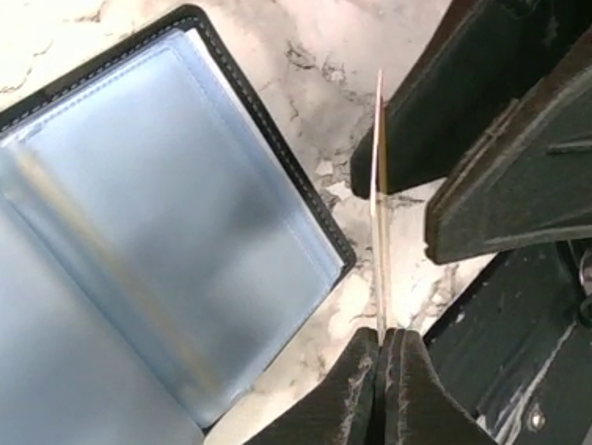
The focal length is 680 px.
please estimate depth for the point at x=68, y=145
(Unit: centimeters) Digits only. 18.9
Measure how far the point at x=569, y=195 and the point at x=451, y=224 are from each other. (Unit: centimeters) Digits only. 3.5
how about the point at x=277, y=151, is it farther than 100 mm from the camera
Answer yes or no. Yes.
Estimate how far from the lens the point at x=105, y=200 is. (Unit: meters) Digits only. 0.193
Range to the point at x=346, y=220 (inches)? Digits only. 10.3
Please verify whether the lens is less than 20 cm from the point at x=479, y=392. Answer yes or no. No.
